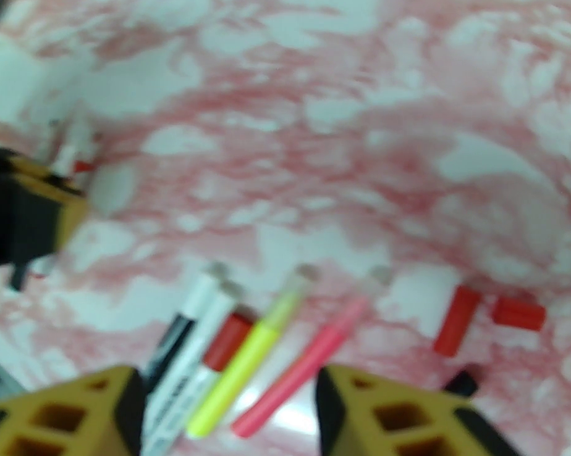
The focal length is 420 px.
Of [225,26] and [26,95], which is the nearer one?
[26,95]

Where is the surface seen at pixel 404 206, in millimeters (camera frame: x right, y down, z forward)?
(69, -11, 232)

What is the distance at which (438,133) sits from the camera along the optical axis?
229 mm

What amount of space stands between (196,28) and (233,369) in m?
0.26

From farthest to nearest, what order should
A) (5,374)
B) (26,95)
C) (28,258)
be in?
(5,374) → (28,258) → (26,95)

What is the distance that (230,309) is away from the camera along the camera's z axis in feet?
0.81

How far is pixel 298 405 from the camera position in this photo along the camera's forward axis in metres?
0.24

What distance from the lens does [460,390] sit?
195 millimetres

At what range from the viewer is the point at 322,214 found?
0.813 feet

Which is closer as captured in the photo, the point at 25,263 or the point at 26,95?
the point at 26,95

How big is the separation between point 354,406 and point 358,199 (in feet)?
0.59

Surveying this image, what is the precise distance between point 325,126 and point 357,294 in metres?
0.10

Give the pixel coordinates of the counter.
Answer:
(354, 73)

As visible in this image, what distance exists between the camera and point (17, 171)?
9.01 inches

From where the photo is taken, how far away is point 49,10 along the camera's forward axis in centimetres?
38.8

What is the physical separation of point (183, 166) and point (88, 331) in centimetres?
15.5

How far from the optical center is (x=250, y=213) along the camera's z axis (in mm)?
263

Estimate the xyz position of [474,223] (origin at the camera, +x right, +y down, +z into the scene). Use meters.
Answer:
(0.109, 0.000, 0.216)
